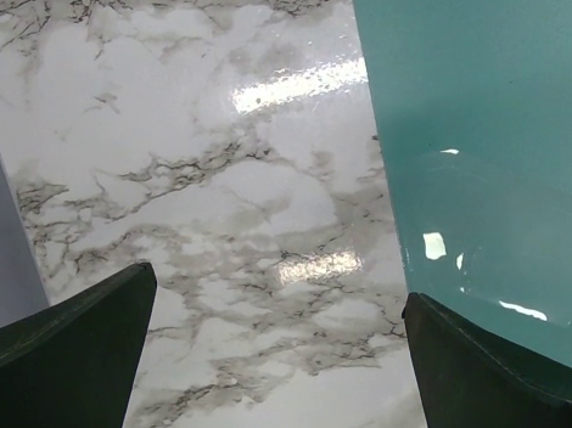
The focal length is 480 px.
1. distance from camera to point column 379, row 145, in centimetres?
28.4 centimetres
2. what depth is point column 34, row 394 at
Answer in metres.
0.085 metres
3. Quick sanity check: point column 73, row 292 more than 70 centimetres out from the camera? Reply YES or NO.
NO
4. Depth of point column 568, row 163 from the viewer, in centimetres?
26.9 centimetres
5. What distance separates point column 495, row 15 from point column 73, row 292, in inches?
12.7 inches
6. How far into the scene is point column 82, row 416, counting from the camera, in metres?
0.103 metres
